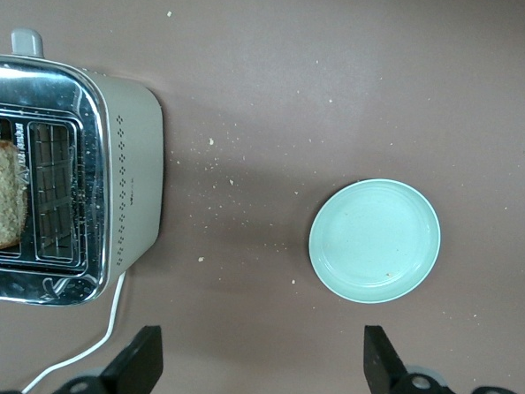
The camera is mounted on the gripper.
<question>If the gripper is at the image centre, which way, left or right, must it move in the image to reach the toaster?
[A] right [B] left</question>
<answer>[B]</answer>
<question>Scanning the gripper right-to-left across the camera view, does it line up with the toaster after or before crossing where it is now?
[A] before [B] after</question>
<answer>[B]</answer>
